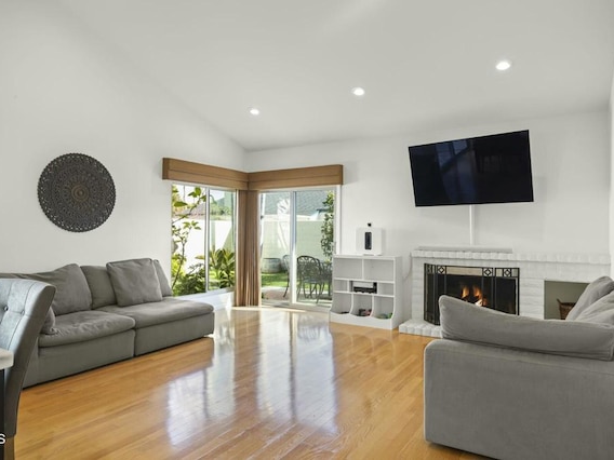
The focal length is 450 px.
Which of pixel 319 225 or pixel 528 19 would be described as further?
pixel 319 225

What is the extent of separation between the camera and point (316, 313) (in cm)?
675

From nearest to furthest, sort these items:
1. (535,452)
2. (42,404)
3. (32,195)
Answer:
1. (535,452)
2. (42,404)
3. (32,195)

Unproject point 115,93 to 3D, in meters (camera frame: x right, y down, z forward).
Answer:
(-2.30, -1.64, 5.34)

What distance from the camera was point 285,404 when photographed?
3134 millimetres

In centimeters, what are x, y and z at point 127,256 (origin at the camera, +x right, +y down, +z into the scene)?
(-222, 33, 547)

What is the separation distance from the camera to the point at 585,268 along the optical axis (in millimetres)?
4769

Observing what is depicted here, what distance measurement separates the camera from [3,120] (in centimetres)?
429

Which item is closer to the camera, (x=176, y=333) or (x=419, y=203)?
(x=176, y=333)

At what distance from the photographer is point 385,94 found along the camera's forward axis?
527 centimetres

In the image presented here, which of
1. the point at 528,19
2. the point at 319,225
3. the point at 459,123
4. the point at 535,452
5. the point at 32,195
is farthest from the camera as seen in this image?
the point at 319,225

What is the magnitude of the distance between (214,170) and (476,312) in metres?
4.99

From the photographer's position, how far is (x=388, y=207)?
620 centimetres

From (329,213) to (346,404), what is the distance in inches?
158

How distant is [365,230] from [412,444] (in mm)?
3703

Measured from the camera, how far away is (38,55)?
15.0 ft

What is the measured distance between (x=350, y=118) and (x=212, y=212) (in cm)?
258

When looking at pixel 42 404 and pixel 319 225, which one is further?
pixel 319 225

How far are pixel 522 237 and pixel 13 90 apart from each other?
5.69m

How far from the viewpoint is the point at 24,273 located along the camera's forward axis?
4291 mm

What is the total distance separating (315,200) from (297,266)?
1109 millimetres

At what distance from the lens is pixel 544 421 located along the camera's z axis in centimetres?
216

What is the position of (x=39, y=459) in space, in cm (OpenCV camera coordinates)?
(-141, 121, 235)
